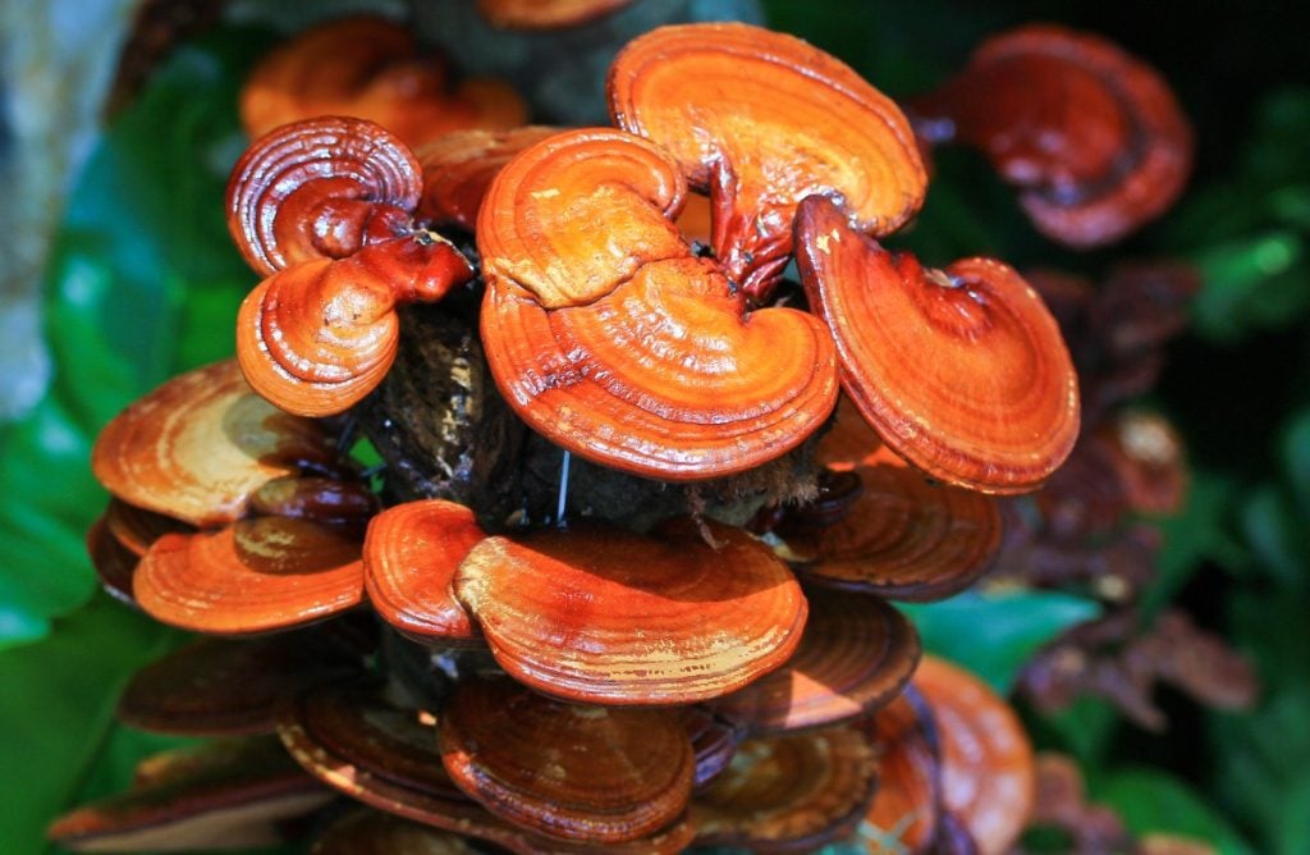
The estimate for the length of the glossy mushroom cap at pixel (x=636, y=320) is 114 millimetres.
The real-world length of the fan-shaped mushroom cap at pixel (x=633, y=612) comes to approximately 103 millimetres.
